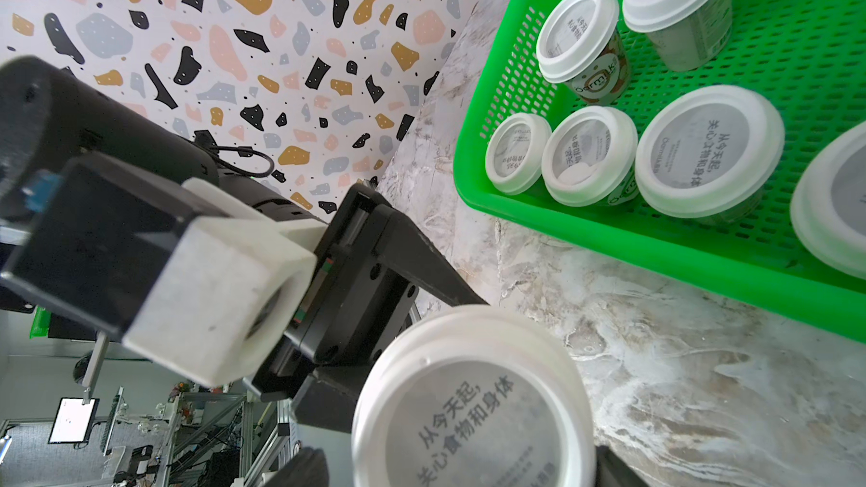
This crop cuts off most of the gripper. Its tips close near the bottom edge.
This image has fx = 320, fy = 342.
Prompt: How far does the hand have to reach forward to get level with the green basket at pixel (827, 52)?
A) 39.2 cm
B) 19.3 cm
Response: B

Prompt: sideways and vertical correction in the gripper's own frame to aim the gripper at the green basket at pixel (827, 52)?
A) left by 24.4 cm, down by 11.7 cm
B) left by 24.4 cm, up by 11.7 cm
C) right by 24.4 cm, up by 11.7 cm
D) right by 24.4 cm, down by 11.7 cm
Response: C

